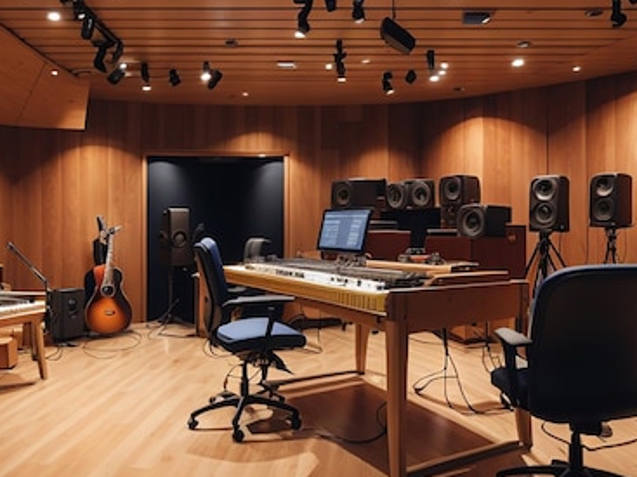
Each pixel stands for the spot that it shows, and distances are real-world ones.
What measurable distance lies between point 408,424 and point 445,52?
11.2 feet

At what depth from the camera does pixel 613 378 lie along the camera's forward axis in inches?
82.6

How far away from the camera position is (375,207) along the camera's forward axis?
601 centimetres

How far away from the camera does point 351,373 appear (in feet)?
14.8

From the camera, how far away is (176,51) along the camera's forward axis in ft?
16.3

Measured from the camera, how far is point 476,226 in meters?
5.23

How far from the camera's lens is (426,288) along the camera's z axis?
8.45 feet

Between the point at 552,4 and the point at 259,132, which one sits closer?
the point at 552,4

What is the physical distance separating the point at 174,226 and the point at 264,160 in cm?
156

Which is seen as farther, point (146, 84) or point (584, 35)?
point (146, 84)

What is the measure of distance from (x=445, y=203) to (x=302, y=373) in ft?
7.89

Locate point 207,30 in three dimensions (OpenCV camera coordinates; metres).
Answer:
(-0.91, -1.72, 4.45)

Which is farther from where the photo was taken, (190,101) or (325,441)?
(190,101)

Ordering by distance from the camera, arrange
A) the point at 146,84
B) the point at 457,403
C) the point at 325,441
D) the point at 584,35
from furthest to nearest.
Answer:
1. the point at 146,84
2. the point at 584,35
3. the point at 457,403
4. the point at 325,441

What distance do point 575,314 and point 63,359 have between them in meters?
4.56

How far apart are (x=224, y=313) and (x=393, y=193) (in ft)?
10.9

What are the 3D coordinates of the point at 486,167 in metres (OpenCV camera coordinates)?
(2.03, -0.85, 6.44)

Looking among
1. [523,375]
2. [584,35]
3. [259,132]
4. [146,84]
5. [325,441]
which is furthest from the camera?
[259,132]

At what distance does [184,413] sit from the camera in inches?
138

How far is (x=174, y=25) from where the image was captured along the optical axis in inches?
171

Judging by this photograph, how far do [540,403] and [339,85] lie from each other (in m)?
4.77

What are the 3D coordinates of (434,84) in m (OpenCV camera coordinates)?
(1.32, -1.75, 6.09)

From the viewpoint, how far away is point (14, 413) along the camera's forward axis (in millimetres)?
3518
